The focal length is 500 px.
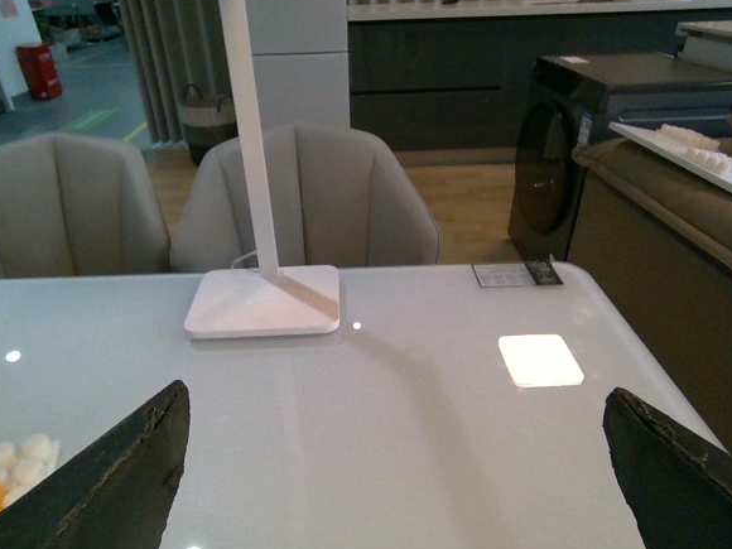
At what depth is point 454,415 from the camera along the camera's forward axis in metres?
0.587

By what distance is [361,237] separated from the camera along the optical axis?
1021 mm

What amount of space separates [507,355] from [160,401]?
0.641 meters

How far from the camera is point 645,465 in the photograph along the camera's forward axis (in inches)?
3.42

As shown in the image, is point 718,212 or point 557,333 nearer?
point 557,333

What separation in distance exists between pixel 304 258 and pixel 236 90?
1.445ft

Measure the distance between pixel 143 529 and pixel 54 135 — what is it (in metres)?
1.087

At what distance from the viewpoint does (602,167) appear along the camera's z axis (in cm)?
166.2

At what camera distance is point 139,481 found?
3.06 inches

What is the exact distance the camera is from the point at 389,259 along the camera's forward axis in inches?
39.86

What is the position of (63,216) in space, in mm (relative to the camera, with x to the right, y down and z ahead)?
(-590, -113, 965)

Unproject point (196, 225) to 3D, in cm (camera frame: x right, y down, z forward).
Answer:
(-31.0, -9.0, 91.2)

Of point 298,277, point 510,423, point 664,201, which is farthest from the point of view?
point 664,201

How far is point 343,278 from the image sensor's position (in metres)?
0.851

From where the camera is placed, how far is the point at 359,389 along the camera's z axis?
0.624 meters

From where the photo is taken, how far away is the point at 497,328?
73.0 centimetres

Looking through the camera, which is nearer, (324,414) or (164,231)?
(324,414)

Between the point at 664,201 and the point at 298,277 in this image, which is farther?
the point at 664,201

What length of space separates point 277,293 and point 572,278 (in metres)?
0.488

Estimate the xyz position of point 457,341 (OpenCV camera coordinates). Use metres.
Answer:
(0.128, 0.094, 0.705)

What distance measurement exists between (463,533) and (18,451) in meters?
0.457

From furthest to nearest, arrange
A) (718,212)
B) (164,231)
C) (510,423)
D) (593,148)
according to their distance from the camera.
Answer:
(593,148) > (718,212) > (164,231) > (510,423)

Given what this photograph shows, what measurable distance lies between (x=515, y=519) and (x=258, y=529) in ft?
0.805
